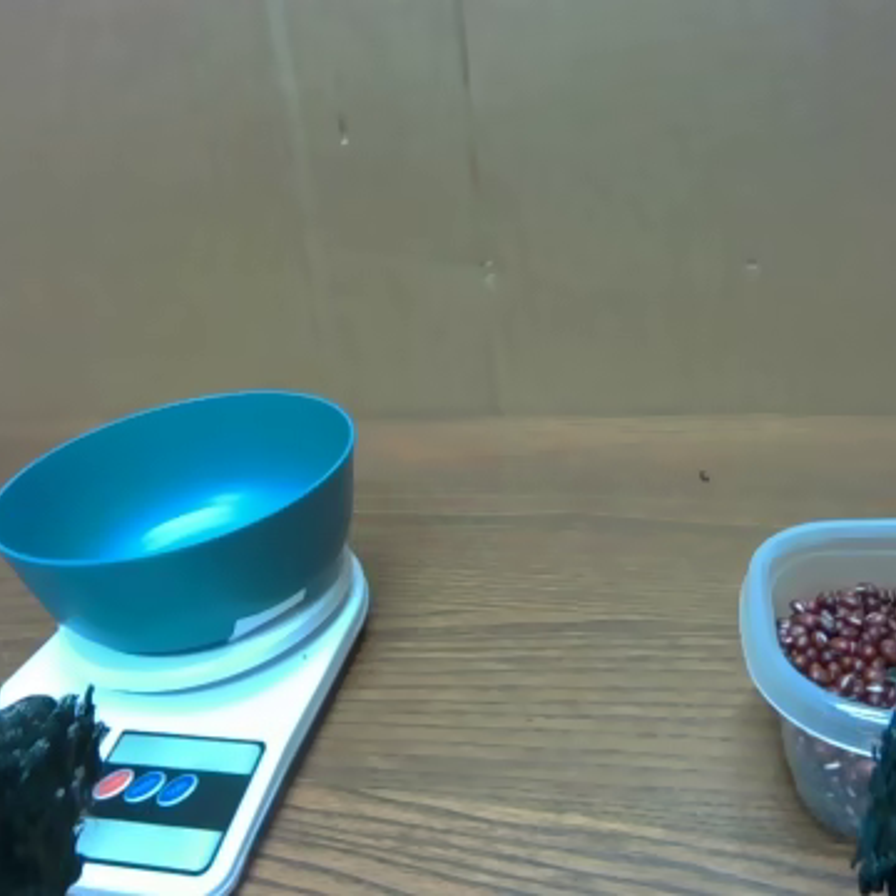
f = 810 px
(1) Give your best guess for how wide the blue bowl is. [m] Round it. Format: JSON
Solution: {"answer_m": 0.14}
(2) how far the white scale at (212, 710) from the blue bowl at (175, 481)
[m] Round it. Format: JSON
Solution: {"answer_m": 0.15}
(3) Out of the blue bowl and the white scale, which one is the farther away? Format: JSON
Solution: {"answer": "blue bowl"}
